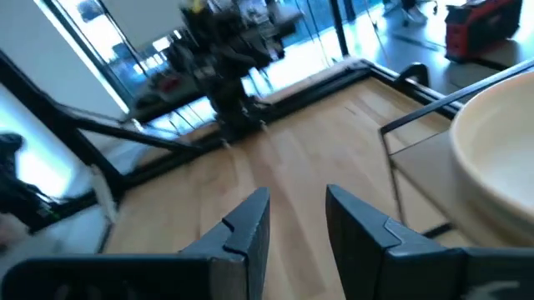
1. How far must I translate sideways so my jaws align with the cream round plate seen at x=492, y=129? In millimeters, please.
Maybe 194 mm to the right.
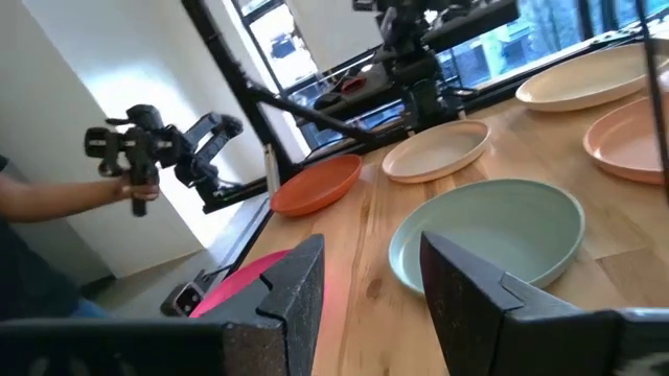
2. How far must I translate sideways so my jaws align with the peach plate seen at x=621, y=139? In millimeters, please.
Maybe 317 mm to the right.
